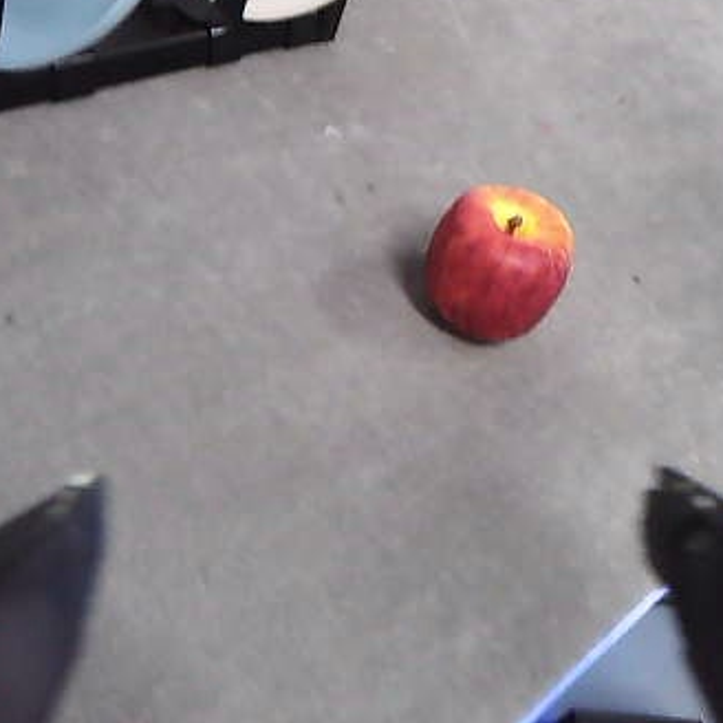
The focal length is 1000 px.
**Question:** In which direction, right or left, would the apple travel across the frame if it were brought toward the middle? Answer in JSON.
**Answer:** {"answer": "left"}

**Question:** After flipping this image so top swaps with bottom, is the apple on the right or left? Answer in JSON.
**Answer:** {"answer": "right"}

